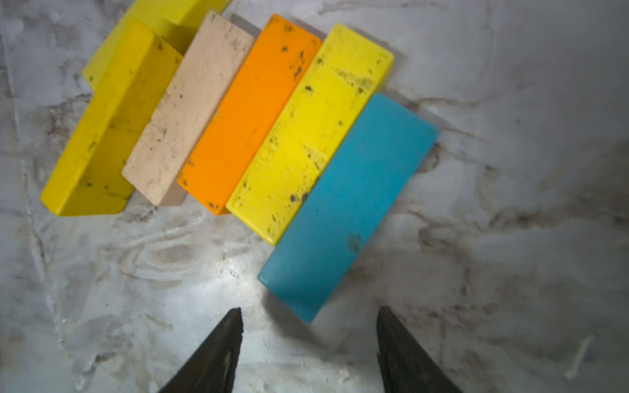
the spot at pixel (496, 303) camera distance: 9.0 centimetres
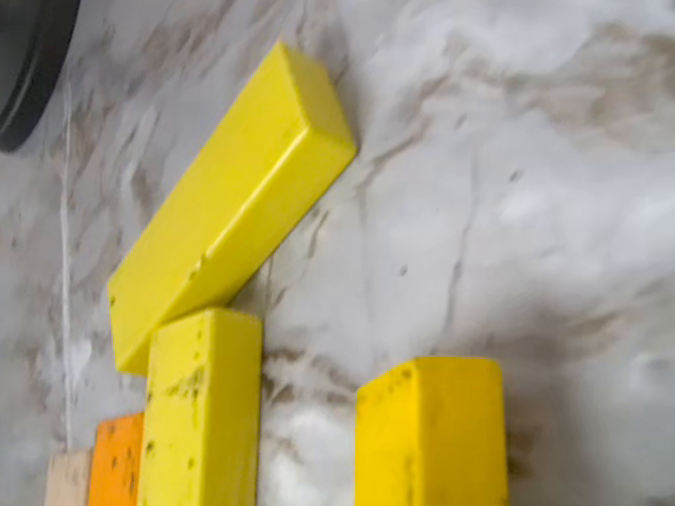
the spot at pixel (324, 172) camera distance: 15.2 centimetres
